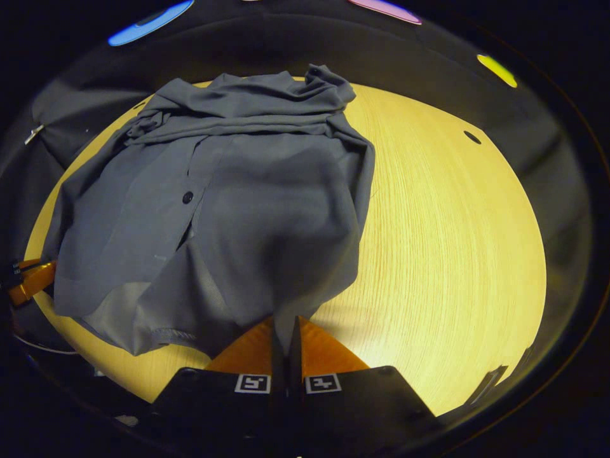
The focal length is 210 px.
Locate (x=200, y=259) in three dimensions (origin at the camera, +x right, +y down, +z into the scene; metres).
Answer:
(-0.085, 0.029, 0.150)

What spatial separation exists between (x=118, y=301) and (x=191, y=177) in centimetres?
16.7

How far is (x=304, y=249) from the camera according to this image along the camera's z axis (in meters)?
0.160

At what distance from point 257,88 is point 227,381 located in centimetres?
42.8

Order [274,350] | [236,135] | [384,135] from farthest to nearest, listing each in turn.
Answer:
[384,135]
[236,135]
[274,350]

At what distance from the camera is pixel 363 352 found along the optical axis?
13.2 cm

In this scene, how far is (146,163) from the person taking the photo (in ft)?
0.661

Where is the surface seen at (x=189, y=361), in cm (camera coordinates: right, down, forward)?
(-9.6, 13.0, 11.9)

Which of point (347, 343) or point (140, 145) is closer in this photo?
point (347, 343)

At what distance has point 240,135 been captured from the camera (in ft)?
0.780

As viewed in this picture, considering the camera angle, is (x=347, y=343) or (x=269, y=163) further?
(x=269, y=163)

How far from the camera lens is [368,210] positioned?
0.659 feet

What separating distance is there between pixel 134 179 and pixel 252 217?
0.177 metres

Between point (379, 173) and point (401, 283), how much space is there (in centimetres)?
14.6

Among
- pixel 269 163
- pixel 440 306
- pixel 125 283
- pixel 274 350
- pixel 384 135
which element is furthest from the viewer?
pixel 384 135

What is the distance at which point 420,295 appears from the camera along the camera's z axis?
15.9 centimetres

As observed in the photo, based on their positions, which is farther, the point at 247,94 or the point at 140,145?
the point at 247,94

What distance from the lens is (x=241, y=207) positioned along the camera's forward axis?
0.586ft

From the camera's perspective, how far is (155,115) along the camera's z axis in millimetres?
238

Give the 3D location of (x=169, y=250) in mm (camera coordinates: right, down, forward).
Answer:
(-117, 21, 149)

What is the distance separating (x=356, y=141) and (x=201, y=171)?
182 millimetres

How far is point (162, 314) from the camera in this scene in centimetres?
12.0

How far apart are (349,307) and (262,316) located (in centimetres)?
7.0
